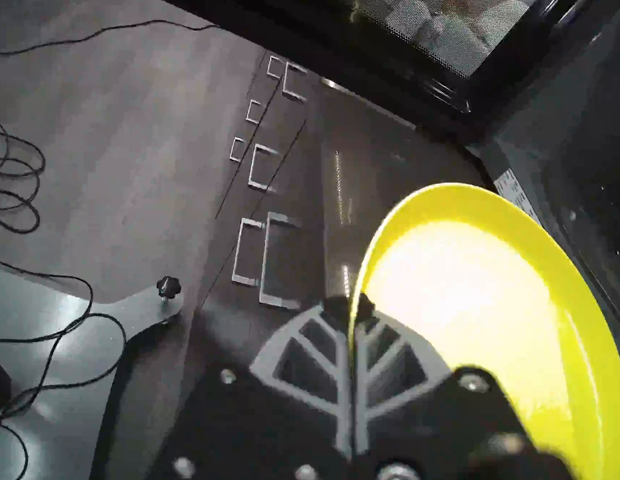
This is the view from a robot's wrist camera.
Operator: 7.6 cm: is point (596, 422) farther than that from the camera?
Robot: Yep.
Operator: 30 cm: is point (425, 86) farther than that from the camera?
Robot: Yep.
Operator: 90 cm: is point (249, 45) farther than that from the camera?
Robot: Yep.
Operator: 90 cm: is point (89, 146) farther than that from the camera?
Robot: Yep.
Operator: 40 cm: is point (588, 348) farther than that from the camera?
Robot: Nope.
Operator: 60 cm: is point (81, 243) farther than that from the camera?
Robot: Yep.
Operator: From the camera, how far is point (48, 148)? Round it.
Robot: ~113 cm.
